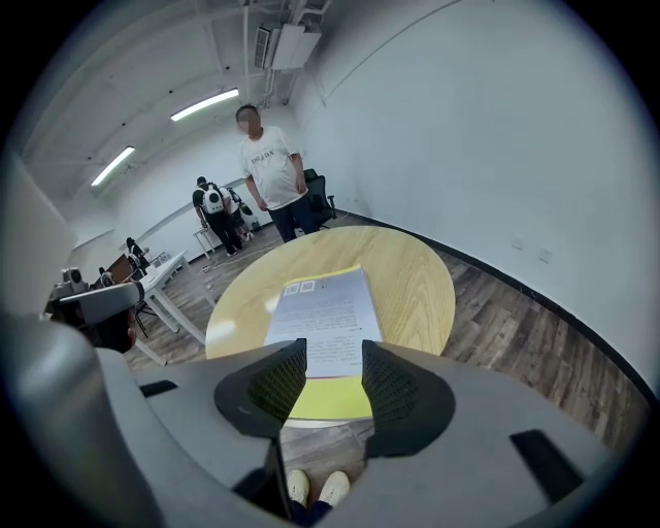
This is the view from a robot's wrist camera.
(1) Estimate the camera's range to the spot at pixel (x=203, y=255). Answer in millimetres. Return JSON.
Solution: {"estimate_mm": 3625}
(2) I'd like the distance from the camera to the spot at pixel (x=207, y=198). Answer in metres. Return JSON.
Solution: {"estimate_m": 2.208}
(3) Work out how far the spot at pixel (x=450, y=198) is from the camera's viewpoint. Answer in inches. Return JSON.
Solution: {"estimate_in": 44.5}
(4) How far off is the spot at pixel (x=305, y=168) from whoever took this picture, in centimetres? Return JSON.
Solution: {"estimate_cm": 358.8}
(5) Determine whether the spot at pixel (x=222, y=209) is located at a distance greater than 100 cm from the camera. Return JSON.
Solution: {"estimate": true}
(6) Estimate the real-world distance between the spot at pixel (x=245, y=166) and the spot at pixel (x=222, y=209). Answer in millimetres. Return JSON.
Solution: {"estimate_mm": 1868}
